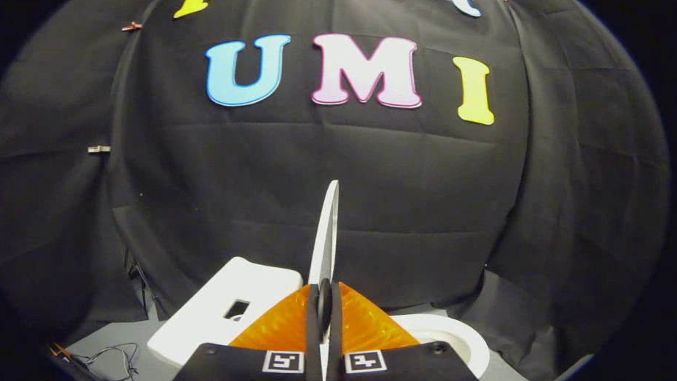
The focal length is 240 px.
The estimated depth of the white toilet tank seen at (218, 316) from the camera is 0.31 m.
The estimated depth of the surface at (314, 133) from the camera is 0.74 m.
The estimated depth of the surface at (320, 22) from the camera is 0.67 m.
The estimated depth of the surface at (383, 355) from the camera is 0.06 m.
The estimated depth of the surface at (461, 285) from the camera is 0.93 m.
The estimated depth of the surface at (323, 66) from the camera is 0.70 m.
